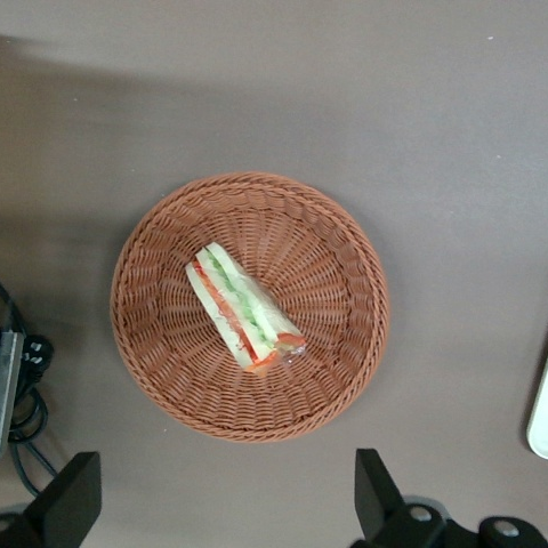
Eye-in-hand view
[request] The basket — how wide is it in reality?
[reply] About 29.1 centimeters.
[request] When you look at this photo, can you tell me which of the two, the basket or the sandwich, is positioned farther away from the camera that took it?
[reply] The basket.
